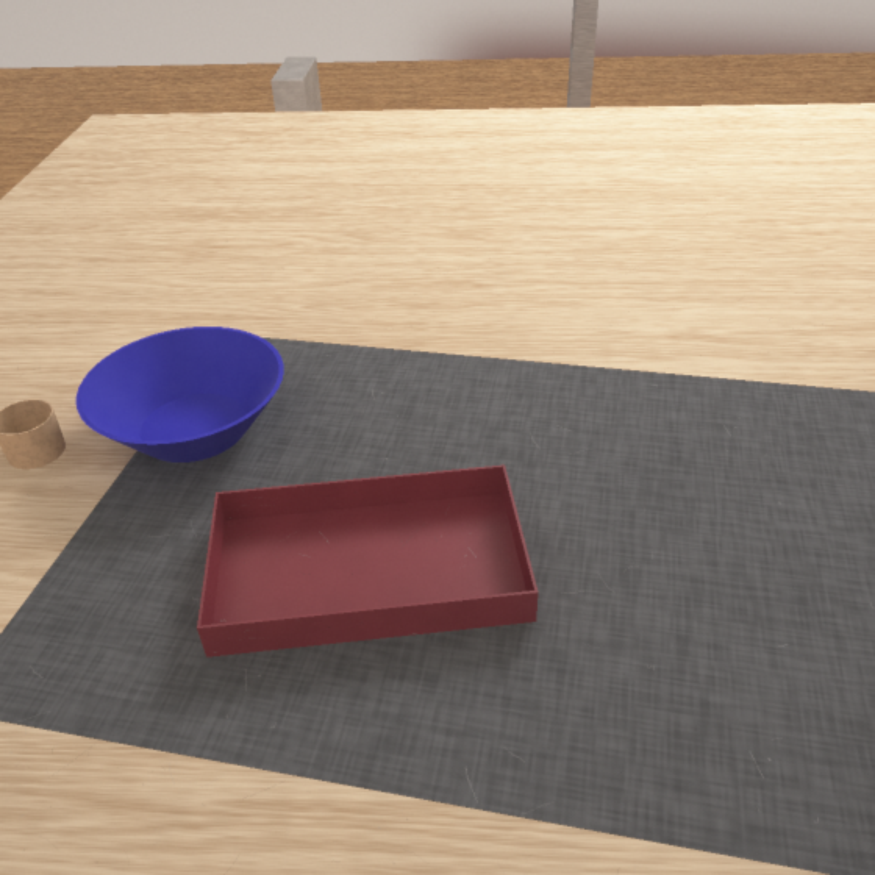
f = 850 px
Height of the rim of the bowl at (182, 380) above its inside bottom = 40 millimetres
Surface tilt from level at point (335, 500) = 89°
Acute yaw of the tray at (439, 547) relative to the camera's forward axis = 85°
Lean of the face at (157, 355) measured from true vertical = 36°
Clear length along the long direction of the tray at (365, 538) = 182 millimetres
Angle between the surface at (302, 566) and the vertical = 90°
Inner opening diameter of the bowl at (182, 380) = 138 millimetres
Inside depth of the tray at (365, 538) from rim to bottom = 24 millimetres
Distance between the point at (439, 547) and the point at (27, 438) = 298 millimetres
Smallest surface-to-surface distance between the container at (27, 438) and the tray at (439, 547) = 149 millimetres
